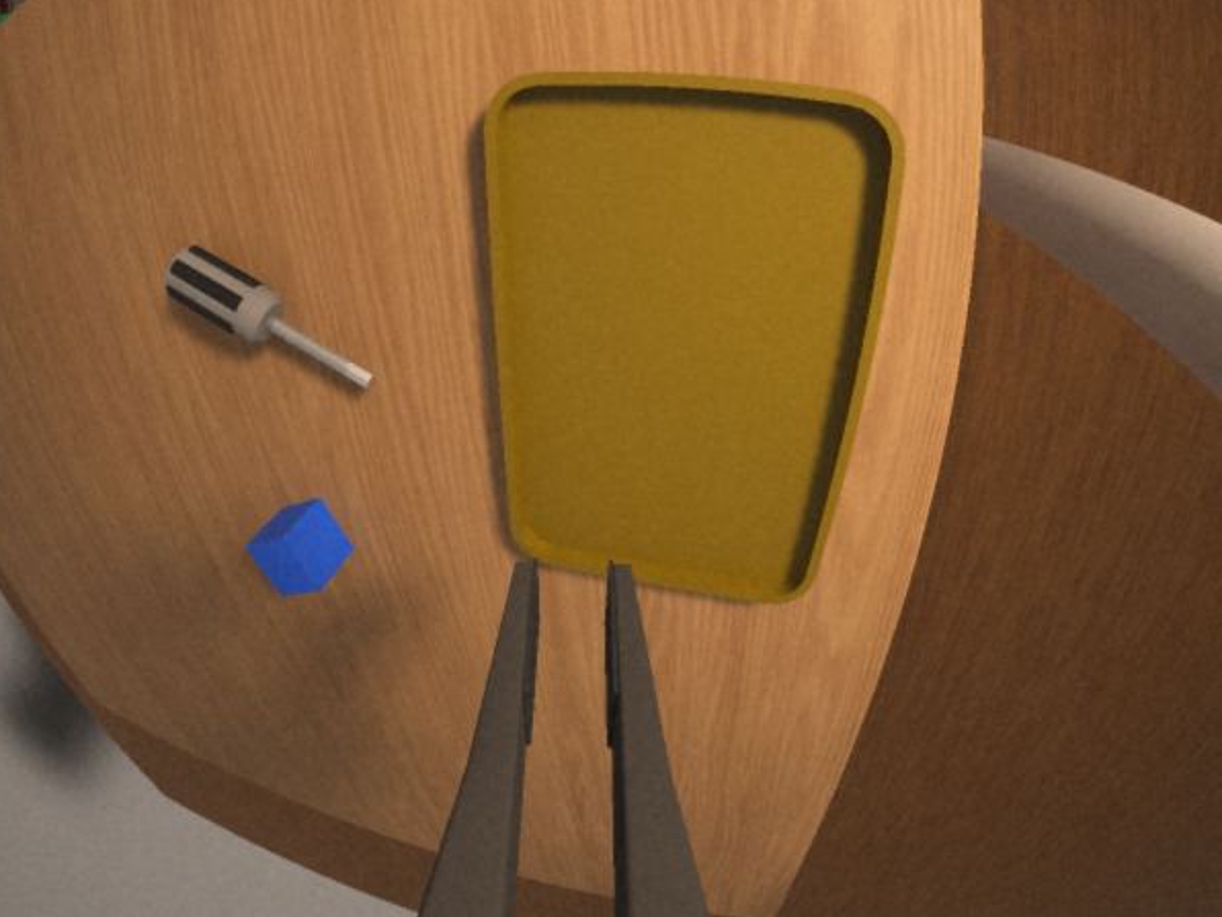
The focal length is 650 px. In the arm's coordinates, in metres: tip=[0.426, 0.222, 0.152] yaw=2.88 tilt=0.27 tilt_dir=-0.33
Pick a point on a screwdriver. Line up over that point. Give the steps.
Screwdriver: pixel (245, 306)
Where the gripper would land: (660, 373)
Offset right in the picture ≈ -0.151 m
Offset up in the picture ≈ 0.016 m
Picture right, in the arm's axes = (cos(yaw), sin(yaw)) = (cos(2.88), sin(2.88)) = (-0.966, 0.259)
Picture up, in the arm's axes = (-sin(yaw), cos(yaw)) = (-0.259, -0.966)
Move = offset right × picture right + offset up × picture up = -0.151 × (-0.966, 0.259) + 0.016 × (-0.259, -0.966) = (0.142, -0.055) m
New position = tip + move = (0.426, 0.222) + (0.142, -0.055) = (0.568, 0.167) m
Length of the move = √(0.142² + (-0.055)²) = 0.152 m
Already lined up (within 0.02 m)? 0.152 ≥ 0.02, so no
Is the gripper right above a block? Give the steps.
Block: pixel (300, 548)
Where the gripper would land: (660, 373)
Offset right in the picture ≈ -0.148 m
Offset up in the picture ≈ -0.096 m
Picture right, in the arm's axes = (cos(yaw), sin(yaw)) = (cos(2.88), sin(2.88)) = (-0.966, 0.259)
Picture up, in the arm's axes = (-sin(yaw), cos(yaw)) = (-0.259, -0.966)
Move = offset right × picture right + offset up × picture up = -0.148 × (-0.966, 0.259) + (-0.096) × (-0.259, -0.966) = (0.168, 0.054) m
New position = tip + move = (0.426, 0.222) + (0.168, 0.054) = (0.594, 0.276) m
Length of the move = √(0.168² + 0.054²) = 0.176 m
Lined up (within 0.02 m)? 0.176 ≥ 0.02, so no
